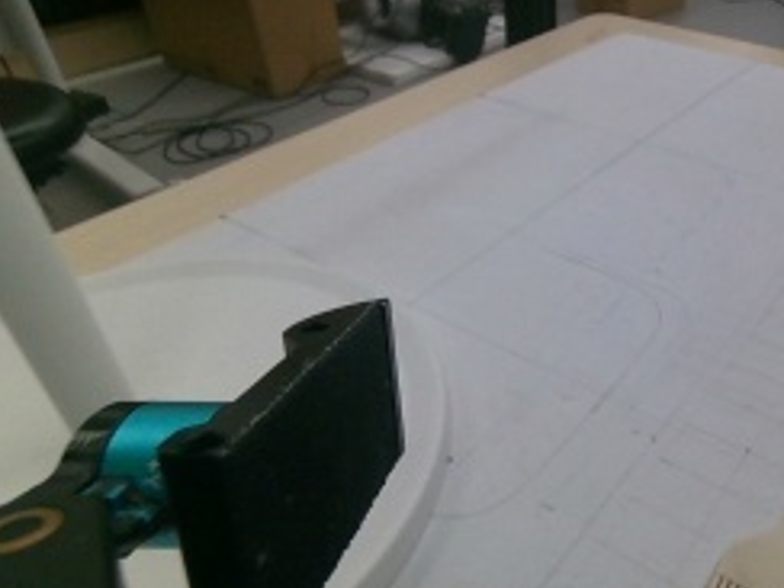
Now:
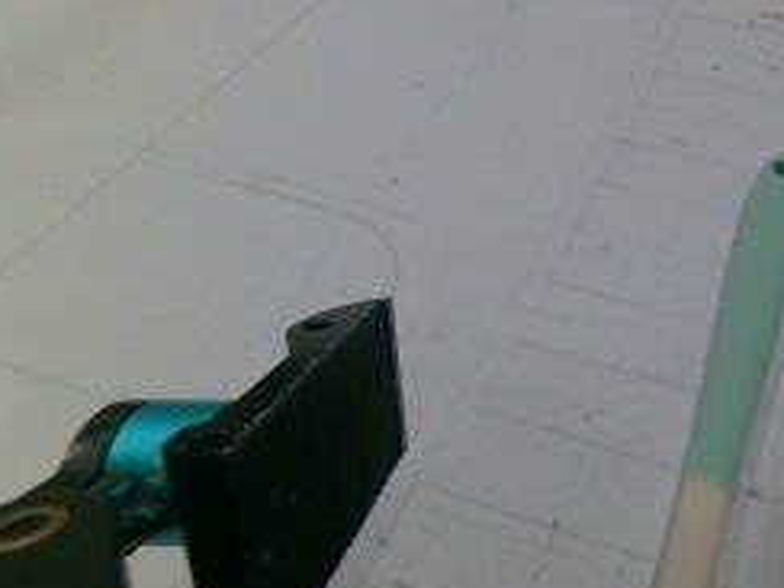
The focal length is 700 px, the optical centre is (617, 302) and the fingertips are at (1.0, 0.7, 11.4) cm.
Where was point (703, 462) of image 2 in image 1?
out of view
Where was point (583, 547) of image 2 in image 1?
[762, 463]
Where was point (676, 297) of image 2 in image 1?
out of view
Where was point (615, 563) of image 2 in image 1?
[780, 473]
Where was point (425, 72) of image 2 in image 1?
[675, 214]
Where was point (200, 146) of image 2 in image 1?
[544, 234]
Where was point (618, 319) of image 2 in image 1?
out of view
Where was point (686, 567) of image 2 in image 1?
out of view
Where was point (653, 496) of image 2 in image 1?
out of view
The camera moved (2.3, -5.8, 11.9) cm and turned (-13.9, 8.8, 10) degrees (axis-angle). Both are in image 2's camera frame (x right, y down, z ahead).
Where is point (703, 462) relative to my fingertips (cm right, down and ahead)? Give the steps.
In image 1: out of view, so can't triangulate
Depth by eye ≈ 14.6 cm
Right of the camera = (x − centre x) × depth / focal length = (703 − 617) × 14.6 / 700 = 1.8 cm
Down from the camera = (y − centre y) × depth / focal length = (462 − 302) × 14.6 / 700 = 3.3 cm
From the fingertips = (right, down, depth) − fingertips = (1.8, 3.3, 14.6) − (1.0, 0.7, 11.4) = (0.8, 2.6, 3.2) cm
Between the fingers? no
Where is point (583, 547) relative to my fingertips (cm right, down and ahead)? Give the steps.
In image 1: (762, 463)
Lens distortion: small
Corrected for the turn = (762, 463) rotated by (13.9, -8.8, -10) degrees = (661, 272)
Parallax in y = 272 − 547 = -275 px
Pixels from centre = 272 − 302 = -30 px
Depth = (focal length × move down − pixels from centre × move ahead) / parallax = (700 × (-5.8) − (-30) × 11.9) / (-275) = (-4060 − (-357)) / (-275) = -3703 / (-275) = 13.5 cm
Right of the camera = (x − centre x) × depth / focal length = (583 − 617) × 13.5 / 700 = -0.7 cm
Down from the camera = (y − centre y) × depth / focal length = (547 − 302) × 13.5 / 700 = 4.7 cm
From the fingertips = (right, down, depth) − fingertips = (-0.7, 4.7, 13.5) − (1.0, 0.7, 11.4) = (-1.7, 4.0, 2.1) cm
Between the fingers? no
